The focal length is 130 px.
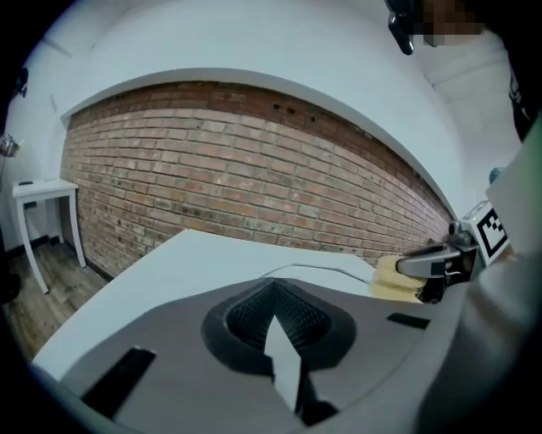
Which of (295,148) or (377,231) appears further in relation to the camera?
(377,231)

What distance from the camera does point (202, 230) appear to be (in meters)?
0.573

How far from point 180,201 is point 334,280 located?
2.331 feet

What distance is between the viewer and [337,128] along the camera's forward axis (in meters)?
0.562

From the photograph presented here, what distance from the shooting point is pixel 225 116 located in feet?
1.609

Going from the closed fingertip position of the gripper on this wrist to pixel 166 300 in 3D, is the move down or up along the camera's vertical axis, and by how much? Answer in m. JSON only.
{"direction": "down", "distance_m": 0.088}

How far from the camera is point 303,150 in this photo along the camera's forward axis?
1.856 feet

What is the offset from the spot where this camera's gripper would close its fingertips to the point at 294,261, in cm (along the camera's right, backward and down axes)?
(6.7, -31.1, 10.4)

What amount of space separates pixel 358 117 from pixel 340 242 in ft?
2.196

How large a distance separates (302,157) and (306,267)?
48.4 cm

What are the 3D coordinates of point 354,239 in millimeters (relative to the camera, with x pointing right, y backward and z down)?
(499, -696, 145)

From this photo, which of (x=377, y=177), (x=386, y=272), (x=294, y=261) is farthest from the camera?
(x=377, y=177)

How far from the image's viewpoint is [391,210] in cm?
70.7

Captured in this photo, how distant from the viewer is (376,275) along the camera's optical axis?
161 mm

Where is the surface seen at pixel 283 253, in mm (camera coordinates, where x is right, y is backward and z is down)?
(41, -467, 140)

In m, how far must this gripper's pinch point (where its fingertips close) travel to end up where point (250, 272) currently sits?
0.228

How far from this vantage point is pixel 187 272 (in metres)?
0.238

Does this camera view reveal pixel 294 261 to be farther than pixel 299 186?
No

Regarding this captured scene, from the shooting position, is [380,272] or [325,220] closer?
[380,272]

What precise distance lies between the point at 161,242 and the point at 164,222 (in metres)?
0.122

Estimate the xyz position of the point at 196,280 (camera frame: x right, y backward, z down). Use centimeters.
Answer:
(-15.7, -22.4, 13.5)

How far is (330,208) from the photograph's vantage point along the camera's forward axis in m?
0.636

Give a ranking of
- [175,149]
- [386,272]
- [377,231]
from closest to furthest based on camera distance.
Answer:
[386,272] → [175,149] → [377,231]

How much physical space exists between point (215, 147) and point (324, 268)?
0.669 m

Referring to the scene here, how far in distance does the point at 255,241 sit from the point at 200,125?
2.043ft

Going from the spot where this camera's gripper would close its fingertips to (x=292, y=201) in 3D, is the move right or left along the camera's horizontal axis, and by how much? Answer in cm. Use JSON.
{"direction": "right", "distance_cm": 8.8}

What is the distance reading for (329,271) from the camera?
1.301 ft
